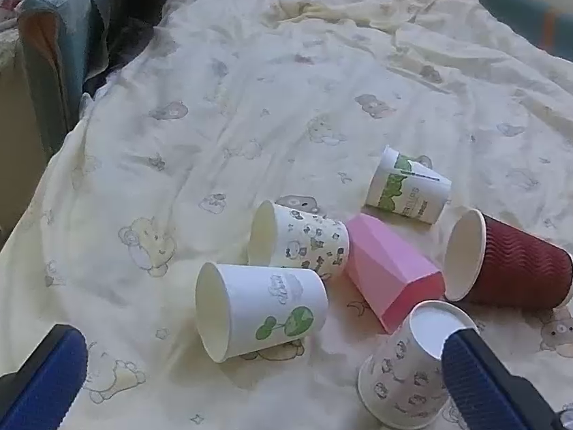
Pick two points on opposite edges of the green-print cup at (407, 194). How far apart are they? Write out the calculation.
Physical span ~ 6.1 cm
Edge pixels: (399, 216), (420, 163)
Span in pixels = sqrt((420 - 399)**2 + (216 - 163)**2) = 57 px
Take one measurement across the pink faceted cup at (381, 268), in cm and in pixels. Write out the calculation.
Physical span ~ 5.7 cm
Edge pixels: (355, 286), (413, 247)
Span in pixels = sqrt((413 - 355)**2 + (286 - 247)**2) = 70 px
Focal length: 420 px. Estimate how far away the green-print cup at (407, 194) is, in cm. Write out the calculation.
Depth = focal length * physical span / span in pixels = 420 * 6.1 / 57 = 44.9 cm
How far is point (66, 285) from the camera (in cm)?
29.6
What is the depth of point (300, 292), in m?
0.288
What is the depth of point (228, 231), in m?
0.415
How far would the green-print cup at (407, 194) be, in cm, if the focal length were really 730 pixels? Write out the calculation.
Depth = focal length * physical span / span in pixels = 730 * 6.1 / 57 = 78.1 cm
